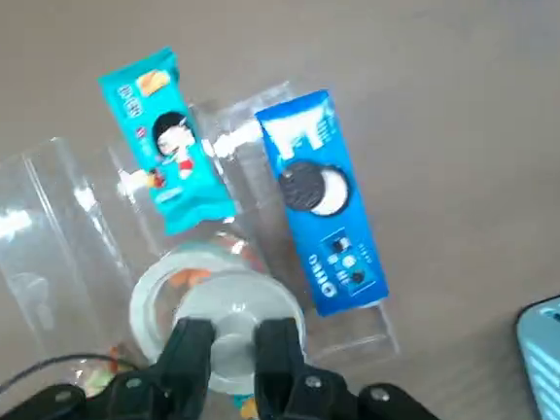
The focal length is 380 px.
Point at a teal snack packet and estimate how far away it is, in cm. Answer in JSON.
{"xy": [144, 97], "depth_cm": 25.5}
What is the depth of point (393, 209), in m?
0.383
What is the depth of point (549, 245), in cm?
38.4
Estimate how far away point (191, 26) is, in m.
0.368
